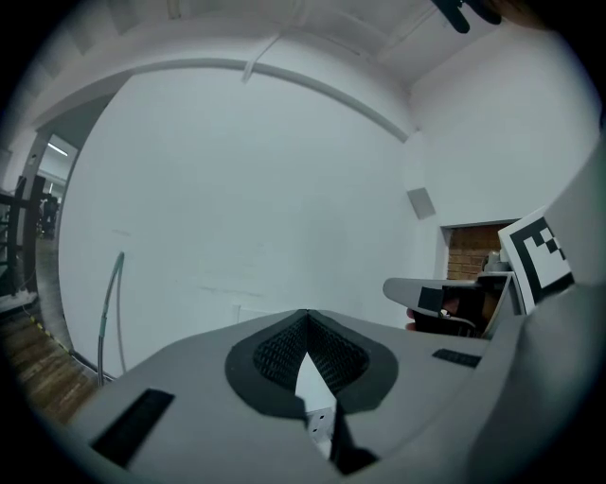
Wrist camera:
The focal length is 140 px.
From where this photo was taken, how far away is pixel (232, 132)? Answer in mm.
515
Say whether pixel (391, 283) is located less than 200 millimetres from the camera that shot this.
yes
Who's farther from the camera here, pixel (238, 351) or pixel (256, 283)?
pixel (256, 283)
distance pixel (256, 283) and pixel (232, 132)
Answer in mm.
672
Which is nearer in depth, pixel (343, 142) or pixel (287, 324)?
pixel (287, 324)
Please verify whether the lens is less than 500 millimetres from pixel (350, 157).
no
